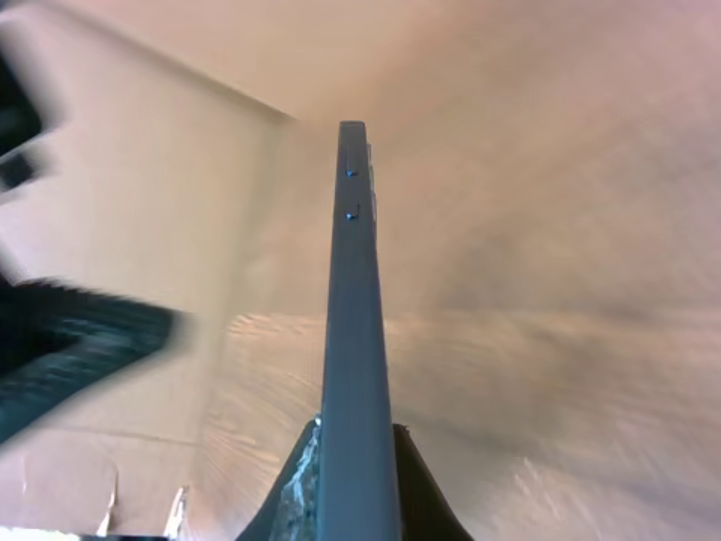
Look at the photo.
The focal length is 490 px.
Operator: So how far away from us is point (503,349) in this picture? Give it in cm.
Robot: Roughly 30.3 cm.
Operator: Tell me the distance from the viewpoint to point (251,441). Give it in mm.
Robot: Approximately 628 mm.
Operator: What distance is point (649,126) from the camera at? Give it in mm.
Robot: Roughly 257 mm.
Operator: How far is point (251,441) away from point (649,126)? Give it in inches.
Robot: My estimate is 22.0 in.
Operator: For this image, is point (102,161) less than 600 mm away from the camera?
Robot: no
